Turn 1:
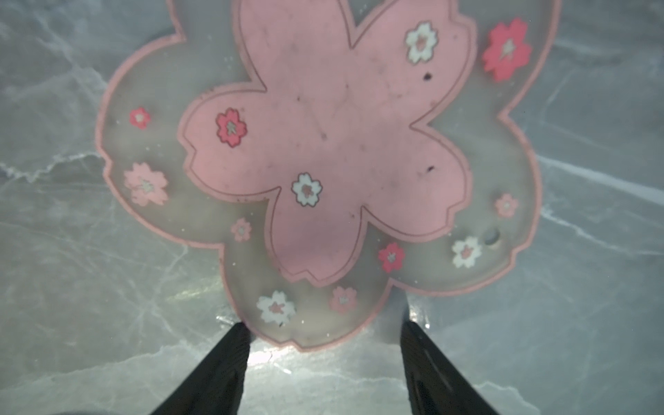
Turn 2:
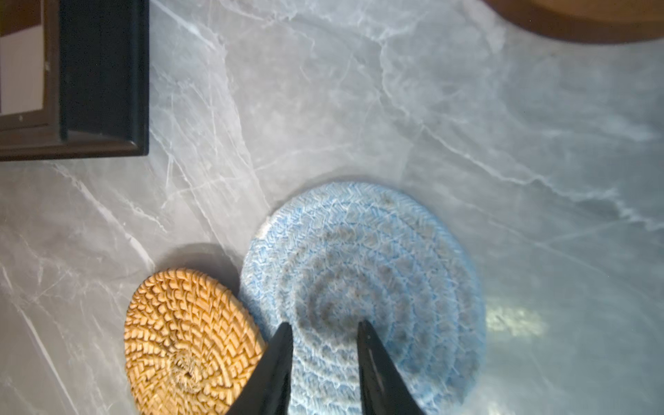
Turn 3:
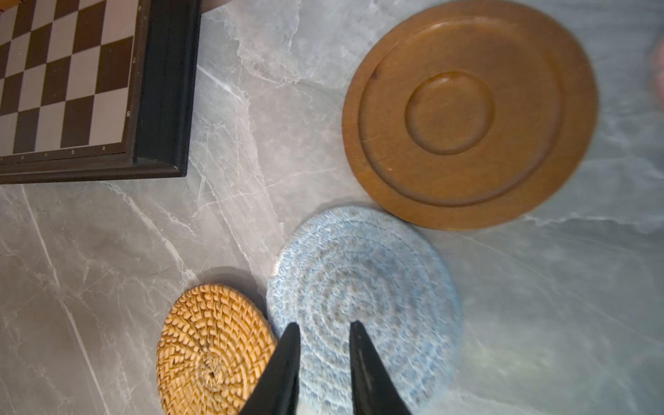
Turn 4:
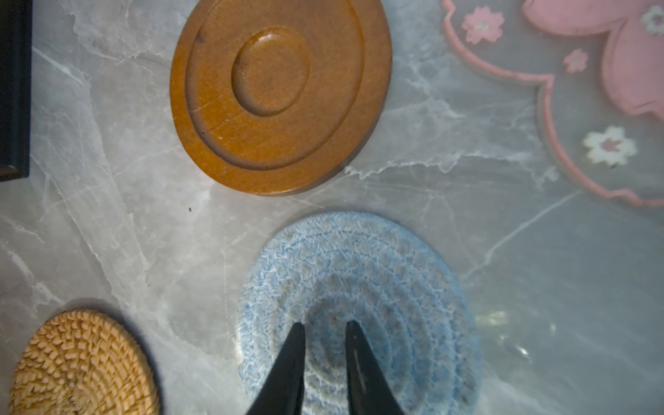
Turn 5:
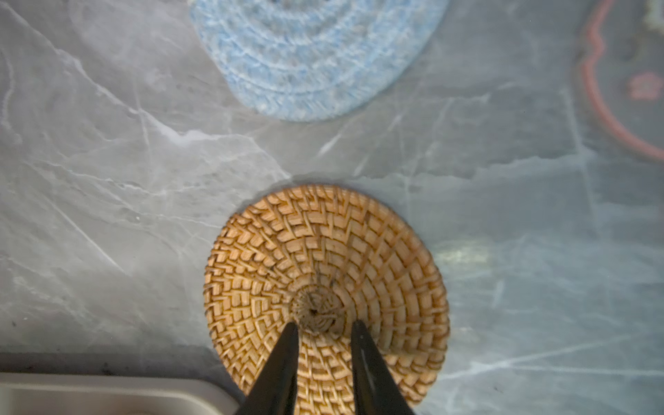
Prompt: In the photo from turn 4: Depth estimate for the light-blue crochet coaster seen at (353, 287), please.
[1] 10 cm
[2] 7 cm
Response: 1

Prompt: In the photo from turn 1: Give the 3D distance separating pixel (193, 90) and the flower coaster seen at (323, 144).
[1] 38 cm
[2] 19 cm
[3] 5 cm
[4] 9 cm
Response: 3

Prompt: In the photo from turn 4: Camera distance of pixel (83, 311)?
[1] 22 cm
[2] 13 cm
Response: 2

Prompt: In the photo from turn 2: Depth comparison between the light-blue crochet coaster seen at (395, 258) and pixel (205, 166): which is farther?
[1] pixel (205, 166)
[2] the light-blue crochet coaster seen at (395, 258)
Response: 1

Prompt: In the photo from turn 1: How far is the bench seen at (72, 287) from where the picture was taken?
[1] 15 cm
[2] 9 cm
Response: 2

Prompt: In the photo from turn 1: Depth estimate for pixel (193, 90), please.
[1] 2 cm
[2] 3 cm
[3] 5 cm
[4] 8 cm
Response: 4

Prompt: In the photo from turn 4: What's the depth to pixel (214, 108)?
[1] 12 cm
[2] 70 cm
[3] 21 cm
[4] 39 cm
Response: 1

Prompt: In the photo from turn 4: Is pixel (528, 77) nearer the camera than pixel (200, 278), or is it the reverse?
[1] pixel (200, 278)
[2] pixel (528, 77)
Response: 2

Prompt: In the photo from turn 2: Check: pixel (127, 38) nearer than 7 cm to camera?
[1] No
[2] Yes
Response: 1

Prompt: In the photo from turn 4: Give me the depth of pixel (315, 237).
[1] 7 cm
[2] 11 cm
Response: 2

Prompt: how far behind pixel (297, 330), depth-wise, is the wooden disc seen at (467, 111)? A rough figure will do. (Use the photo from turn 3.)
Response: 3 cm.

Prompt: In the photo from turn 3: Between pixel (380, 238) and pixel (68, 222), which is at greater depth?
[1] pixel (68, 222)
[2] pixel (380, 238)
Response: 1

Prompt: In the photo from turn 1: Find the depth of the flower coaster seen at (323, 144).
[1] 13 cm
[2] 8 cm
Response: 2

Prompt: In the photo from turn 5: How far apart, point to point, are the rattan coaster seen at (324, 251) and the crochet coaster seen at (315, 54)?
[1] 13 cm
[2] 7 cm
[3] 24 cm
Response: 2

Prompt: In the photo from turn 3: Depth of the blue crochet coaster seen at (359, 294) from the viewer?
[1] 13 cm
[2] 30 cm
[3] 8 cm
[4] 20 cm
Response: 1

